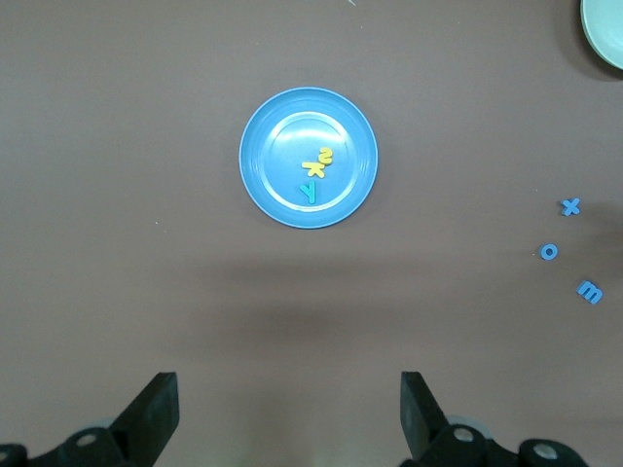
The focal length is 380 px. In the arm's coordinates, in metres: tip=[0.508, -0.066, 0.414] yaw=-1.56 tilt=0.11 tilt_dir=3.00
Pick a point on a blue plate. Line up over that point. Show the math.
Blue plate: pixel (308, 145)
Spot straight below the gripper: (312, 226)
Offset right in the image ≈ -0.005 m
Offset up in the image ≈ 0.117 m
Image right, in the arm's axes = (cos(yaw), sin(yaw)) = (cos(-1.56), sin(-1.56)) = (0.011, -1.000)
Image up, in the arm's axes = (-sin(yaw), cos(yaw)) = (1.000, 0.011)
Move = offset right · image right + offset up · image up = -0.005 · (0.011, -1.000) + 0.117 · (1.000, 0.011) = (0.117, 0.006) m
Goal = tip + move = (0.508, -0.066) + (0.117, 0.006) = (0.625, -0.060) m
Length of the move = √(0.117² + 0.006²) = 0.117 m
Lined up already (within 0.02 m)? 0.117 ≥ 0.02, so no
